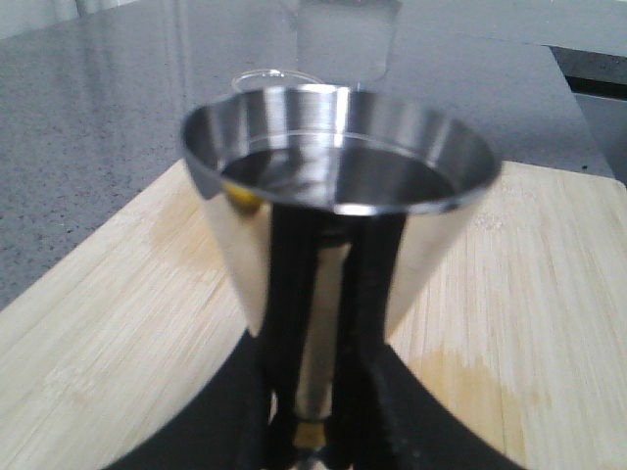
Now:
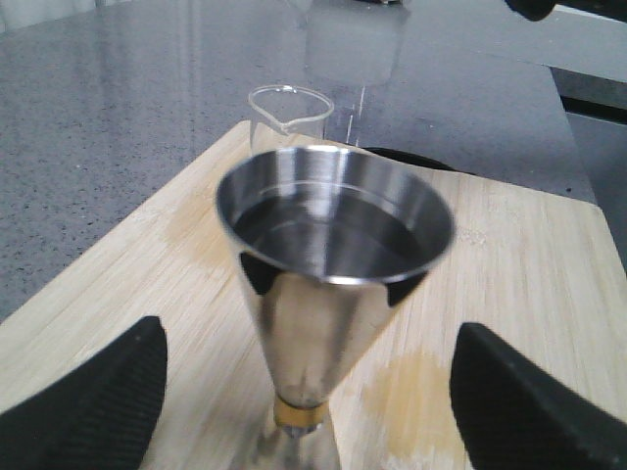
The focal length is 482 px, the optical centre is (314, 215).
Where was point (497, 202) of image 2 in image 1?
[511, 182]
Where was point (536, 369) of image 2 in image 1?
on the gripper
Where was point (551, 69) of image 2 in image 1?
[551, 48]
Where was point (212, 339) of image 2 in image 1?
[203, 349]
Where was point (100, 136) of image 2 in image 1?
[81, 141]
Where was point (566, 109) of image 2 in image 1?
[572, 88]
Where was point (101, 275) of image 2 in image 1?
[77, 285]
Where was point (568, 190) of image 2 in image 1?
[584, 167]
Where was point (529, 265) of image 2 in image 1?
[553, 247]
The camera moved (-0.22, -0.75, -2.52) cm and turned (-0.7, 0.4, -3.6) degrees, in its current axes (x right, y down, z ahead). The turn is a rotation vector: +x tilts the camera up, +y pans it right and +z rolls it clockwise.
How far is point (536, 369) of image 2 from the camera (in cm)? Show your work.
In image 1: it moves with the camera, so can't triangulate
Depth ~ 9.1 cm
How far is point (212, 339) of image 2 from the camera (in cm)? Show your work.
In image 1: (203, 349)
Lens distortion: small
Without the rotation = (203, 349) rotated by (0.7, -0.4, 3.6) degrees = (192, 336)
Parallax in x = 192 - 212 = -20 px
Pixels from centre = 192 - 314 = -122 px
Depth = (focal length * move right - pixels from centre * move ahead) / parallax = (482 * (-0.22) - (-122) * (-2.52)) / (-20) = (-106.04 - 307.44) / (-20) = -413.48 / (-20) = 20.7 cm
